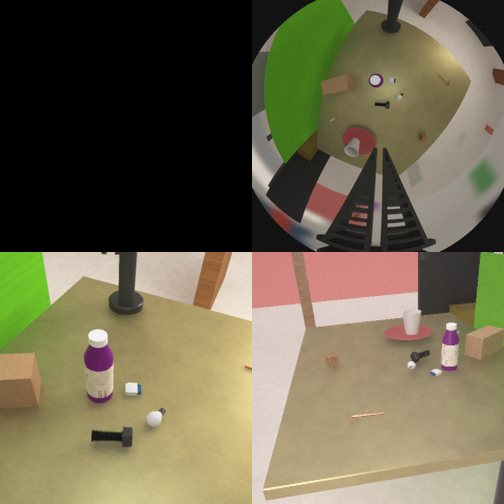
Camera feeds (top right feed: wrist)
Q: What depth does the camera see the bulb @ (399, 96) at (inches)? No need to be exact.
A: 14 in
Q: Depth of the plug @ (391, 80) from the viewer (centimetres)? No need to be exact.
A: 34 cm
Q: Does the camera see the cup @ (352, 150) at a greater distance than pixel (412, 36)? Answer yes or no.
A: Yes
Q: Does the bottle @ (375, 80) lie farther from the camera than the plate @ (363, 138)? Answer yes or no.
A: No
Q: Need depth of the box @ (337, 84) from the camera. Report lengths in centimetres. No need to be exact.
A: 29 cm
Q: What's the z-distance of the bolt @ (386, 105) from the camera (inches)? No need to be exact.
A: 15 in
